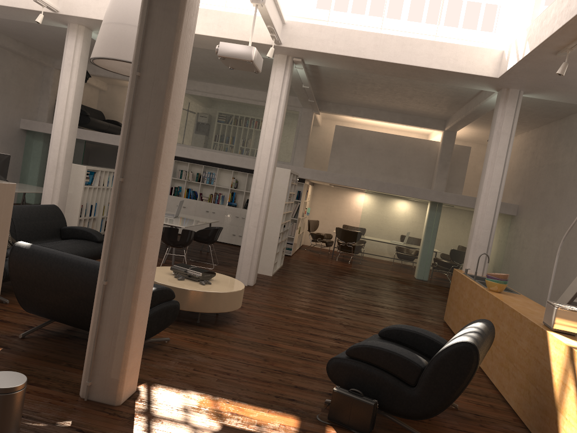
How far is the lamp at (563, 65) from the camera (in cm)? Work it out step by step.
Edge pixels: (569, 50), (557, 74)
Actual size ≈ 38.8 cm
Apparent size = √((569 - 557)² + (74 - 50)²) = 27 px
Focal length ≈ 500 px
Distance from the camera = focal length · actual size / apparent size = 500 · 38.8 / 27 = 718.5 cm
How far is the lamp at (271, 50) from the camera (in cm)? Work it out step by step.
Edge pixels: (273, 40), (270, 58)
Actual size ≈ 34.1 cm
Apparent size = √((273 - 270)² + (58 - 40)²) = 18 px
Distance from the camera = focal length · actual size / apparent size = 500 · 34.1 / 18 = 947.2 cm
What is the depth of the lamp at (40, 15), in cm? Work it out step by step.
Edge pixels: (43, 7), (38, 23)
Actual size ≈ 34.6 cm
Apparent size = √((43 - 38)² + (23 - 7)²) = 17 px
Distance from the camera = focal length · actual size / apparent size = 500 · 34.6 / 17 = 1017.6 cm
